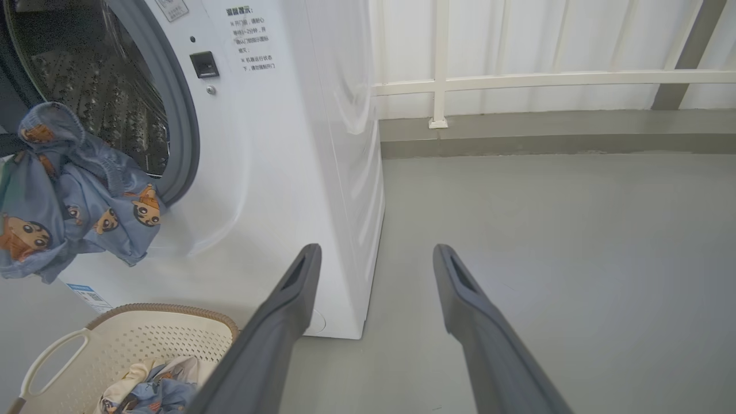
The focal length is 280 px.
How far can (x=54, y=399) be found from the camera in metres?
0.362

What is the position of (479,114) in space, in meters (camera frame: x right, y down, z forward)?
(0.465, -0.374, 1.151)

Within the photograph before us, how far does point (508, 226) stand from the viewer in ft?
2.268

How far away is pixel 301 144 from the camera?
26.4 centimetres

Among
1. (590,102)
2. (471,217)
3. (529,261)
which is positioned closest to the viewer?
(529,261)

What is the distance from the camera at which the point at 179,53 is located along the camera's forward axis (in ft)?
0.814

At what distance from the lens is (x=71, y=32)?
436mm

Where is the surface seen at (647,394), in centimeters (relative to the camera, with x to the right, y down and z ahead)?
(39.6, 26.4, 37.0)

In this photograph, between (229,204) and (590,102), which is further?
(590,102)

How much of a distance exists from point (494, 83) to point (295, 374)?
38.11 inches

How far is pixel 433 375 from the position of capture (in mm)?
436

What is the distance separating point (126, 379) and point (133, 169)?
0.311 m

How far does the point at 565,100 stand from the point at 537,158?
0.336m

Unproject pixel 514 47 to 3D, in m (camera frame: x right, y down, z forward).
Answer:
(0.496, -0.529, 0.930)

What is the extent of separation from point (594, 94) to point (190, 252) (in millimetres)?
1380

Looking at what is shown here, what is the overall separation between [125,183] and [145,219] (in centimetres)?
4.7

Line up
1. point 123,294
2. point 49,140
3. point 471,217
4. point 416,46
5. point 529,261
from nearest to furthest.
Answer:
point 49,140
point 123,294
point 529,261
point 471,217
point 416,46

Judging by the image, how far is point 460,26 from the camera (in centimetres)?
91.8

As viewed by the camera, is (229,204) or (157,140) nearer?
(229,204)

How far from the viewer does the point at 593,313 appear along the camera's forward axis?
48.1cm

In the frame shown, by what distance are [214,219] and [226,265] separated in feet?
0.237

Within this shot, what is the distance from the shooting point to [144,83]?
0.537 m

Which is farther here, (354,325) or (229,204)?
(354,325)
